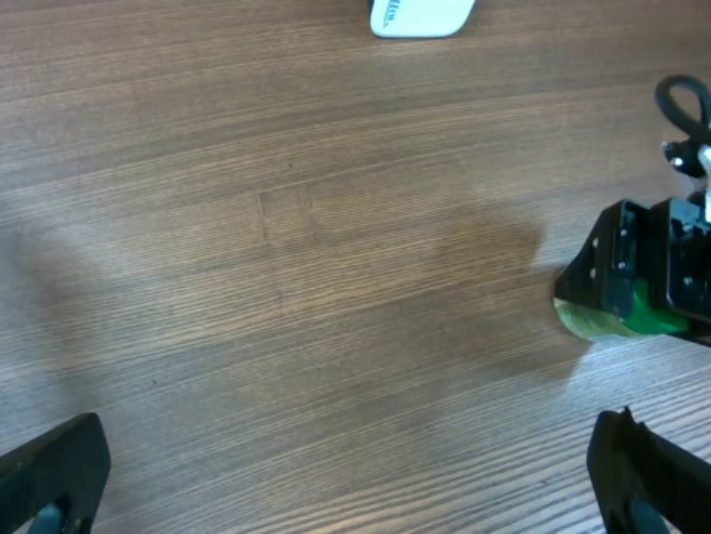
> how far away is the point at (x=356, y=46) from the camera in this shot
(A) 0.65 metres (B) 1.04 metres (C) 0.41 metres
C
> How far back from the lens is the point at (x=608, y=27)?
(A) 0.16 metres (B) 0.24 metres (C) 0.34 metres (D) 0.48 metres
D
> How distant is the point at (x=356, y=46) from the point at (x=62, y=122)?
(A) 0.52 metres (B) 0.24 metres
B
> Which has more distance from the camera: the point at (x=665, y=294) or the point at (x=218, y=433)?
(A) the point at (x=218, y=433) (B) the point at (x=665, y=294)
A
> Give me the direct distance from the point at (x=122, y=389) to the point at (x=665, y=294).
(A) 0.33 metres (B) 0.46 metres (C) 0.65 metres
A
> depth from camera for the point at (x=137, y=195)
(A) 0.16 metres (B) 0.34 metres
B
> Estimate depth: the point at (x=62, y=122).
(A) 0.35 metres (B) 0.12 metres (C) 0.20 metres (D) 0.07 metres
A
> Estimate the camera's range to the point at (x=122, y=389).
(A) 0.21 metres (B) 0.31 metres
B
